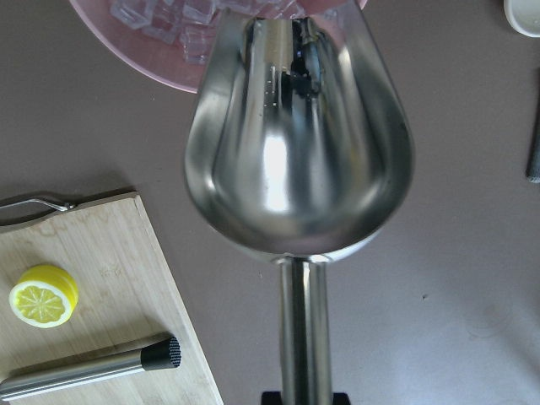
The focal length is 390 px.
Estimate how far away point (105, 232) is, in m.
0.378
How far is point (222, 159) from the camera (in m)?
0.128
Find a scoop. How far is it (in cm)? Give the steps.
Position in the image: (299, 151)
Edge pixels: (202, 215), (403, 196)
Size in pixels = sqrt((403 - 202)^2 + (215 - 196)^2) = 202 px
Physical size: about 6.7 cm
Depth = focal length * physical size / size in pixels = 390 * 6.7 / 202 = 12.9 cm
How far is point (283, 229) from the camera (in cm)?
11.8
